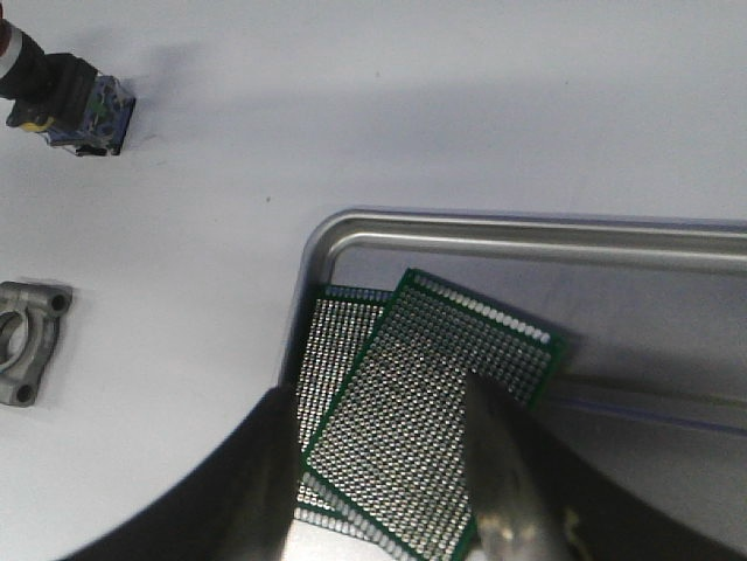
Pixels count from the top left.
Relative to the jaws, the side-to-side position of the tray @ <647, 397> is 8 centimeters right.
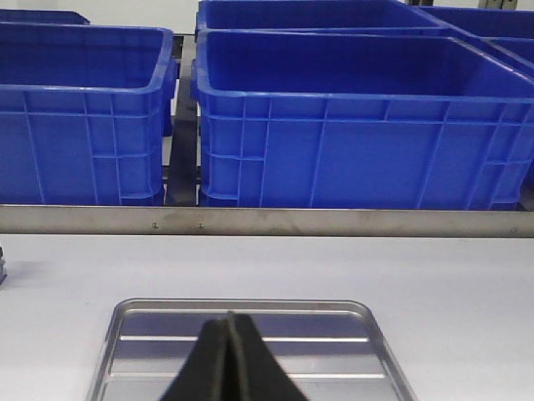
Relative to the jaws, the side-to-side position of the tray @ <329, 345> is 9 centimeters right.
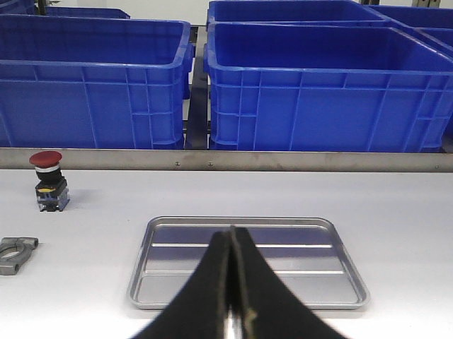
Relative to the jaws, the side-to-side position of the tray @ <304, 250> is 9 centimeters right.
